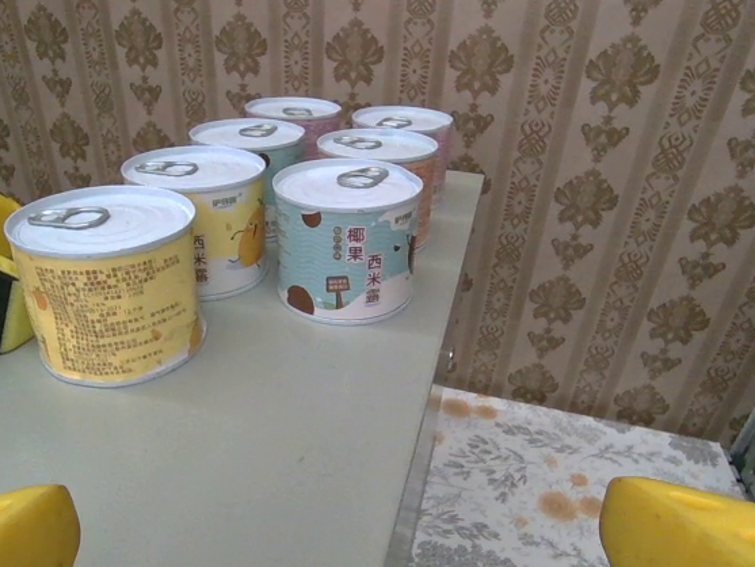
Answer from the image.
Operator: Judging by the image, how wide do you think the yellow can located at <102, 252> is (centimeters)?
Robot: Approx. 6.4 cm.
Operator: Please work out how wide the teal can located at <346, 210> is. Give it in centimeters.
Robot: Approx. 6.8 cm.
Operator: The yellow can located at <102, 252> from the teal can located at <346, 210>, distance (centimeters)?
Robot: Approx. 10.2 cm.
Operator: Which is closest to the camera between the silvery pull-tab lid located at <370, 177> and the yellow can located at <102, 252>?
Robot: The yellow can.
